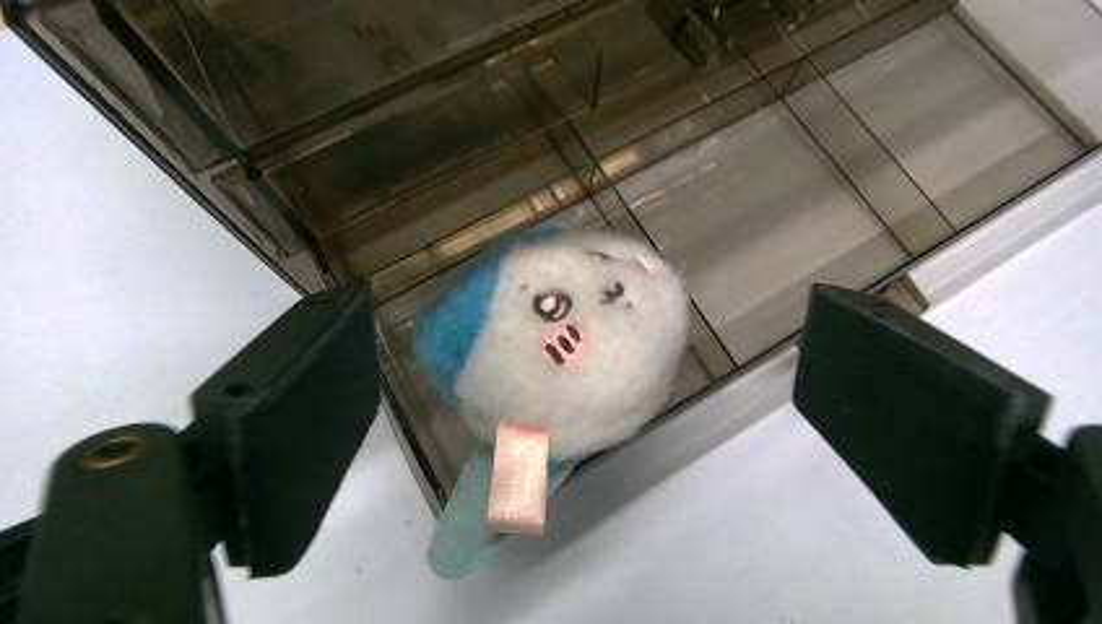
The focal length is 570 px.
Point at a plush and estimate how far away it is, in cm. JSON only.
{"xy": [549, 336], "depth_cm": 11.0}
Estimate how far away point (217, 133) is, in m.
0.086
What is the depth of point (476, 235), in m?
0.162
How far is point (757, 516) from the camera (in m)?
0.140
